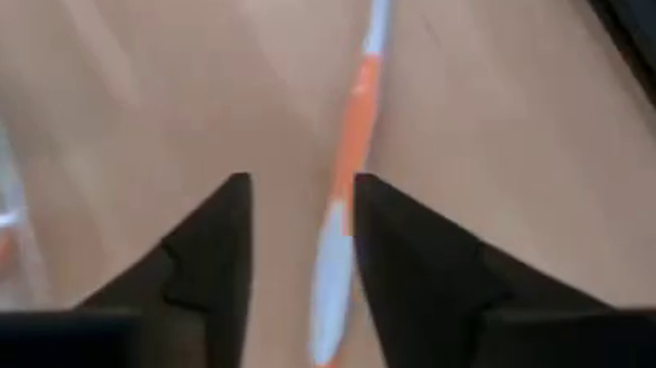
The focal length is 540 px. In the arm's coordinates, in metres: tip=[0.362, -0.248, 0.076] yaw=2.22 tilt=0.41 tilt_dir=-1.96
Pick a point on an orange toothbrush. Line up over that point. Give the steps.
Orange toothbrush: pixel (330, 307)
Where the gripper would land: (339, 157)
Offset right in the picture ≈ -0.003 m
Offset up in the picture ≈ -0.055 m
Picture right, in the arm's axes = (cos(yaw), sin(yaw)) = (cos(2.22), sin(2.22)) = (-0.605, 0.797)
Picture up, in the arm's axes = (-sin(yaw), cos(yaw)) = (-0.797, -0.605)
Move = offset right · picture right + offset up · picture up = -0.003 · (-0.605, 0.797) + (-0.055) · (-0.797, -0.605) = (0.046, 0.031) m
Goal = tip + move = (0.362, -0.248) + (0.046, 0.031) = (0.408, -0.217) m
Distance to move = √(0.046² + 0.031²) = 0.055 m
Lined up before moving (within 0.02 m)? 0.055 ≥ 0.02, so no
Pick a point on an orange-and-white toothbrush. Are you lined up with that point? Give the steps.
Orange-and-white toothbrush: pixel (356, 127)
Where the gripper would land: (339, 157)
Offset right in the picture ≈ 0.007 m
Offset up in the picture ≈ 0.011 m
Picture right, in the arm's axes = (cos(yaw), sin(yaw)) = (cos(2.22), sin(2.22)) = (-0.605, 0.797)
Picture up, in the arm's axes = (-sin(yaw), cos(yaw)) = (-0.797, -0.605)
Move = offset right · picture right + offset up · picture up = 0.007 · (-0.605, 0.797) + 0.011 · (-0.797, -0.605) = (-0.013, -0.001) m
Goal = tip + move = (0.362, -0.248) + (-0.013, -0.001) = (0.349, -0.249) m
Distance to move = √((-0.013)² + (-0.001)²) = 0.013 m
Lined up (within 0.02 m)? 0.013 < 0.02, so yes
